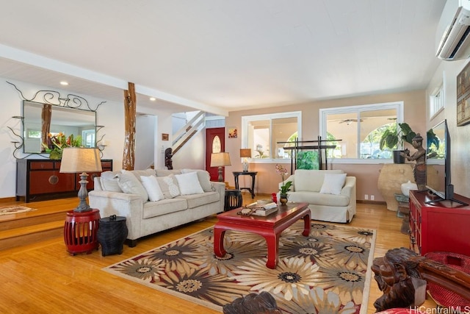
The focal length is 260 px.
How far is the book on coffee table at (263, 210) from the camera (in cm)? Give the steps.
Edges: (250, 207), (277, 206)
Real size ≈ 32.1 cm
Size in the image = √((277 - 250)² + (207 - 206)²) = 27 px
Depth = focal length × real size / size in the image = 260 × 32.1 / 27 = 309.1 cm
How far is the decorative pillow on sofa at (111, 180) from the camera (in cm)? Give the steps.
Edges: (101, 173), (121, 191)
Real size ≈ 38.0 cm
Size in the image = √((121 - 101)² + (191 - 173)²) = 27 px
Depth = focal length × real size / size in the image = 260 × 38.0 / 27 = 365.9 cm
